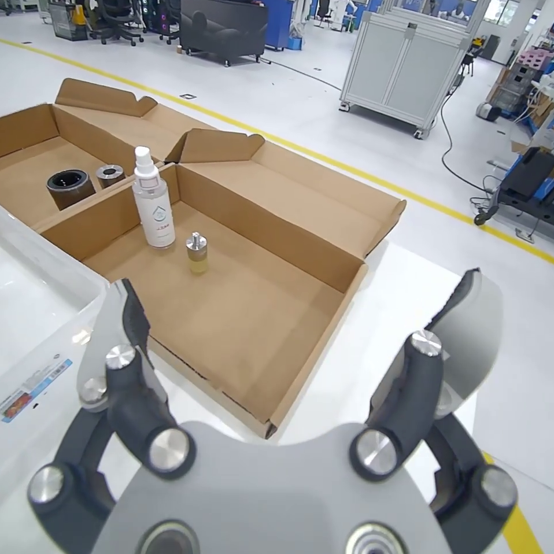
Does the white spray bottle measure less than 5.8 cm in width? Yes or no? yes
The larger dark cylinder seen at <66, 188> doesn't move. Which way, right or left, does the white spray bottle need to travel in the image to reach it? left
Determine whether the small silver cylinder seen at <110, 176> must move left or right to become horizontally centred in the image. right
